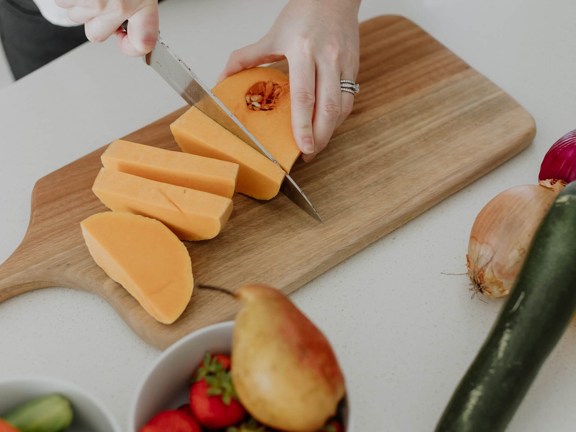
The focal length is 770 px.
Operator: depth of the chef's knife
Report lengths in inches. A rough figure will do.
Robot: about 23 inches
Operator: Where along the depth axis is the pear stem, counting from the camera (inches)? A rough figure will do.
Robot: about 18 inches
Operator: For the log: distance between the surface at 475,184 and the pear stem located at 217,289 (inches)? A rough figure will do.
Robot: about 10 inches
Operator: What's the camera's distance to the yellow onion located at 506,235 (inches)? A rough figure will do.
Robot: about 20 inches
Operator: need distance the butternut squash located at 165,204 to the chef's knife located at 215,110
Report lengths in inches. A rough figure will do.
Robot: about 3 inches
